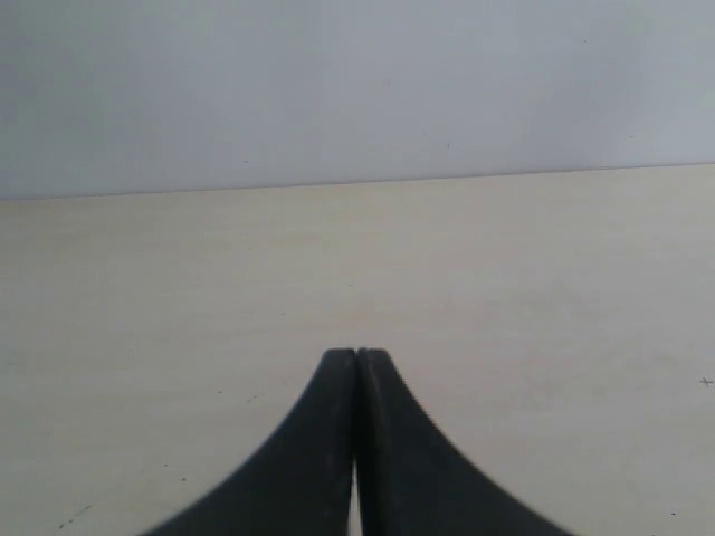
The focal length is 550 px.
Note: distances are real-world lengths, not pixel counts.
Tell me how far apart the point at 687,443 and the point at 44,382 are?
1.363 ft

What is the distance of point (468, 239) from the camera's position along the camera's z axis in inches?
21.74

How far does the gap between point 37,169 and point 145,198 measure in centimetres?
11.6

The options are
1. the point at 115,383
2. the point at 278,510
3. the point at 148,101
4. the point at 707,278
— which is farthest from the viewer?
the point at 148,101

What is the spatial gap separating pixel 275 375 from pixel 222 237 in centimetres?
21.1

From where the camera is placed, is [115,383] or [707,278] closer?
[115,383]

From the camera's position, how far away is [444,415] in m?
0.35

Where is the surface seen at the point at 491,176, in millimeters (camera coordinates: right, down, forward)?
(171, -83, 692)

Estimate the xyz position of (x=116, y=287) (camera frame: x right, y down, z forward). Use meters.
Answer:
(-0.206, 0.038, 0.478)

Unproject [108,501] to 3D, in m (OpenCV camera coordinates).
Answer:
(-0.134, 0.141, 0.303)

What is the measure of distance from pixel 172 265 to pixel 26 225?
189mm

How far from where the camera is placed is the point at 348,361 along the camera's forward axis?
0.11m

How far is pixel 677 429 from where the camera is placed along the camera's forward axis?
13.41 inches

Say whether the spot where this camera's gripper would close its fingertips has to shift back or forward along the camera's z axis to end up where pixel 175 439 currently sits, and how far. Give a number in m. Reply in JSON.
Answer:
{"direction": "forward", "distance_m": 0.219}

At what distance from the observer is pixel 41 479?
0.32 m

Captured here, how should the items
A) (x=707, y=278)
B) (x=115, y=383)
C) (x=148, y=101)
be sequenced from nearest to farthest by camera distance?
1. (x=115, y=383)
2. (x=707, y=278)
3. (x=148, y=101)

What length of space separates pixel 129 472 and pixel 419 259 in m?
0.30

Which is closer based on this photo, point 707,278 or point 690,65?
point 707,278

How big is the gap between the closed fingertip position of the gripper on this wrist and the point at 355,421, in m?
0.02

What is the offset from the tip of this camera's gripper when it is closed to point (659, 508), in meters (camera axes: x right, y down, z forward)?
(0.161, 0.110, 0.177)

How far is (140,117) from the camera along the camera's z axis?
59.3 centimetres

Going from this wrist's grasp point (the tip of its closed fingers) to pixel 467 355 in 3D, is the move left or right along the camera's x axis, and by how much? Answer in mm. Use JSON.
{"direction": "right", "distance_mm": 81}

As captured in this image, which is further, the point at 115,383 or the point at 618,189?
the point at 618,189

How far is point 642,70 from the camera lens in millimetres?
641

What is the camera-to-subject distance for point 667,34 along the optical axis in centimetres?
61.9

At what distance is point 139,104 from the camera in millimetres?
585

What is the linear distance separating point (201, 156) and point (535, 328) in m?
0.41
